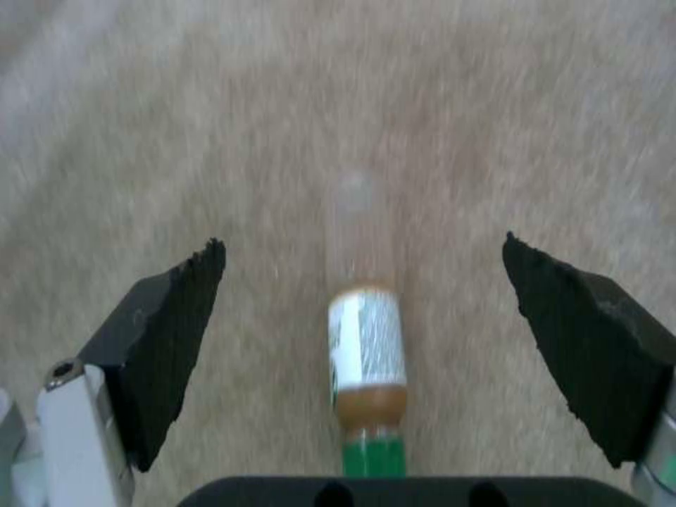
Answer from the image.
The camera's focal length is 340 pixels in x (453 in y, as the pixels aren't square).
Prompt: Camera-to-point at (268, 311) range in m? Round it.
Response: 0.29 m

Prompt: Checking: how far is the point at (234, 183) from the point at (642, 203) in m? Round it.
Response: 0.36 m

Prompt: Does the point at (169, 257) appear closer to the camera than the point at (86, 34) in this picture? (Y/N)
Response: Y

